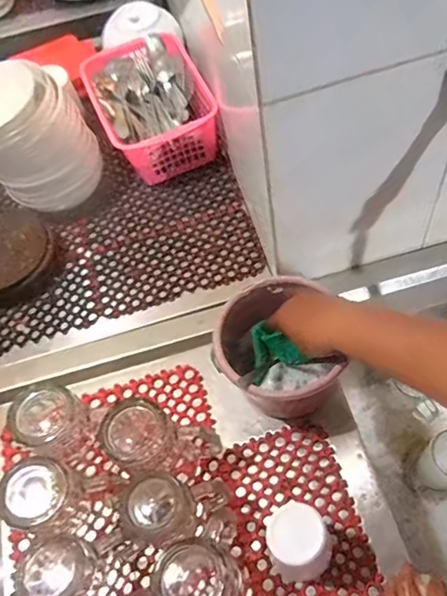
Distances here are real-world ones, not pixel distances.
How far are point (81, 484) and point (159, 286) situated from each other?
1.233 ft

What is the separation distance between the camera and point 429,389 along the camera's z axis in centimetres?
41.5

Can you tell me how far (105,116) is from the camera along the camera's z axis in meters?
0.93

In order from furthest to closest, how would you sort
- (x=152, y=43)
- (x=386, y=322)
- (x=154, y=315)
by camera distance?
(x=152, y=43)
(x=154, y=315)
(x=386, y=322)

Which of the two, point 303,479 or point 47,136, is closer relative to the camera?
point 303,479

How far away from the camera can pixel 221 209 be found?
90.4 cm

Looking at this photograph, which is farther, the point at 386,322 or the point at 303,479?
the point at 303,479

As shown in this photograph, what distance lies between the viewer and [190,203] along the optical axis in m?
0.93

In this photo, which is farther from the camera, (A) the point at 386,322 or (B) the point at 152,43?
(B) the point at 152,43

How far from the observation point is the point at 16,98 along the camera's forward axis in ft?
2.66

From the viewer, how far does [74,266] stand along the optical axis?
35.01 inches

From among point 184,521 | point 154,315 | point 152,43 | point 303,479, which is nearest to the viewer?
point 184,521

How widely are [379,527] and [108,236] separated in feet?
2.17

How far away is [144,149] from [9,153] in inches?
8.40

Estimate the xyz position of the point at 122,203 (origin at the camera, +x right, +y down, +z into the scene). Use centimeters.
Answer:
(-18.3, -17.0, 95.7)

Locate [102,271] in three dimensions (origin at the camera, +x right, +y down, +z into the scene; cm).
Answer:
(-20.4, -4.2, 87.4)

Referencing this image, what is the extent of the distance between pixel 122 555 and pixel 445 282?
0.65m

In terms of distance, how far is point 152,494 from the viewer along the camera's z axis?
563mm

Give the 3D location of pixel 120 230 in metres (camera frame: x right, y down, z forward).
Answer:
(-0.181, -0.117, 0.922)

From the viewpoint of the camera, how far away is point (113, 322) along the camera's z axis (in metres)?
0.82

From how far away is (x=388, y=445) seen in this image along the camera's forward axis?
0.92 meters

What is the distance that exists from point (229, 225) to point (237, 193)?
0.238ft

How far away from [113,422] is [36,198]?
0.51 metres
